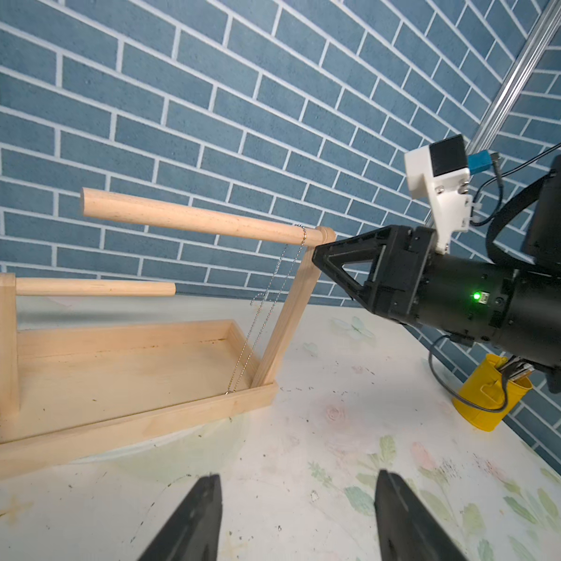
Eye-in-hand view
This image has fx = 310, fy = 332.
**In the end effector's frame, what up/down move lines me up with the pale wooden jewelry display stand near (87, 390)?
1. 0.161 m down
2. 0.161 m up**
1

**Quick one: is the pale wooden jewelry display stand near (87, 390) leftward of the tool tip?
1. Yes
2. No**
1

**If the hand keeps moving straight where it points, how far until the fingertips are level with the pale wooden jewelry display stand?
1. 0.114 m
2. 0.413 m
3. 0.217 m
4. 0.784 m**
3

